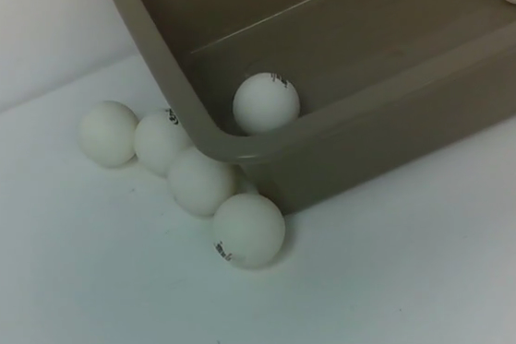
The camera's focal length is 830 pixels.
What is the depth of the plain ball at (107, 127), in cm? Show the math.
Physical size ≈ 3.9 cm
Edge pixels: (103, 166), (111, 102)
Size in pixels = √((111 - 103)² + (166 - 102)²) = 64 px
Depth = focal length × physical size / size in pixels = 830 × 3.9 / 64 = 50.6 cm
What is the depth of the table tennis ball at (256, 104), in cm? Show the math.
Physical size ≈ 3.7 cm
Edge pixels: (234, 112), (296, 91)
Size in pixels = √((296 - 234)² + (112 - 91)²) = 65 px
Depth = focal length × physical size / size in pixels = 830 × 3.7 / 65 = 47.2 cm
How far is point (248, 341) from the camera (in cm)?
42.5
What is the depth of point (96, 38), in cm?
56.1
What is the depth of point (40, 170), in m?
0.532
